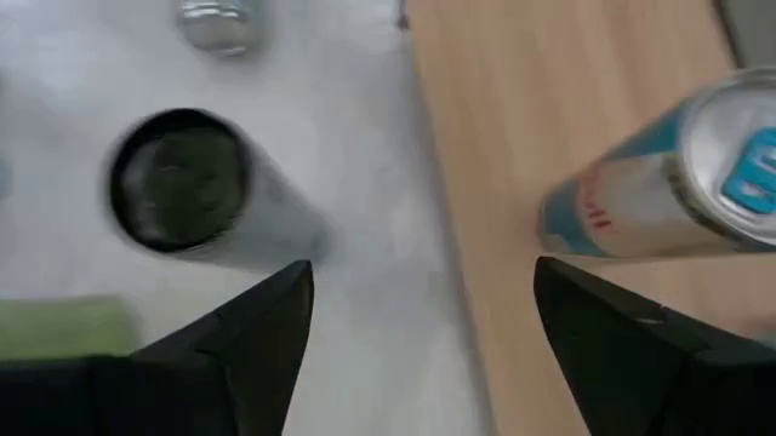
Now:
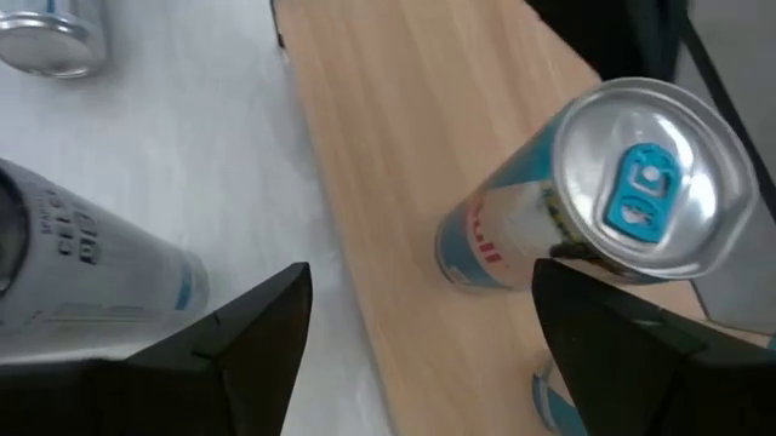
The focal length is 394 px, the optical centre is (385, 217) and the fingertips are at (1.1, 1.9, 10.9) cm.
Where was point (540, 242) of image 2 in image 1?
[654, 209]
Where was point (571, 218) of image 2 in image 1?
[691, 188]
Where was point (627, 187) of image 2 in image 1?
[750, 165]
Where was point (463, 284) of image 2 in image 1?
[562, 252]
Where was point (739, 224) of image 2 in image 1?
out of view
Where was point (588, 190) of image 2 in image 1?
[710, 166]
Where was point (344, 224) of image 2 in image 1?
[453, 194]
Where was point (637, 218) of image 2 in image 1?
[756, 192]
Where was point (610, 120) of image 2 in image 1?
[741, 105]
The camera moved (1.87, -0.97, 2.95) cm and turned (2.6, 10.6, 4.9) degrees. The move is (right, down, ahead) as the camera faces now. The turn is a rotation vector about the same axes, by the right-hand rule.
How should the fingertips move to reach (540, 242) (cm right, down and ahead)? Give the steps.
Match in image 1: (654, 209)
Lens distortion: small
Corrected for the turn = (654, 209) rotated by (-2.6, -10.6, -4.9) degrees = (557, 209)
Shift in y = 209 − 242 = -33 px
Pixels from centre = 209 − 217 = -8 px
Depth = (focal length × move down − pixels from centre × move ahead) ÷ shift = (394 × (-0.97) − (-8) × 2.95) ÷ (-33) = (-382.18 − (-23.6)) ÷ (-33) = -358.58 ÷ (-33) = 10.9 cm
Right of the camera = (x − centre x) × depth ÷ focal length = (540 − 385) × 10.9 ÷ 394 = 4.3 cm
Down from the camera = (y − centre y) × depth ÷ focal length = (242 − 217) × 10.9 ÷ 394 = 0.7 cm
From the fingertips = (right, down, depth) − fingertips = (4.3, 0.7, 10.9) − (1.1, 1.9, 10.9) = (3.2, -1.2, 0.0) cm
Between the fingers? maybe
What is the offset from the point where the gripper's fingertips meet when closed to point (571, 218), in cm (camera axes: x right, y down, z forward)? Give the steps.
Match in image 1: (691, 188)
Lens distortion: small
Corrected for the turn = (691, 188) rotated by (-2.6, -10.6, -4.9) degrees = (585, 188)
Shift in y = 188 − 218 = -30 px
Pixels from centre = 188 − 217 = -29 px
Depth = (focal length × move down − pixels from centre × move ahead) ÷ shift = (394 × (-0.97) − (-29) × 2.95) ÷ (-30) = (-382.18 − (-85.55)) ÷ (-30) = -296.63 ÷ (-30) = 9.9 cm
Right of the camera = (x − centre x) × depth ÷ focal length = (571 − 385) × 9.9 ÷ 394 = 4.7 cm
Down from the camera = (y − centre y) × depth ÷ focal length = (218 − 217) × 9.9 ÷ 394 = 0.0 cm
From the fingertips = (right, down, depth) − fingertips = (4.7, 0.0, 9.9) − (1.1, 1.9, 10.9) = (3.6, -1.9, -1.0) cm
Between the fingers? no
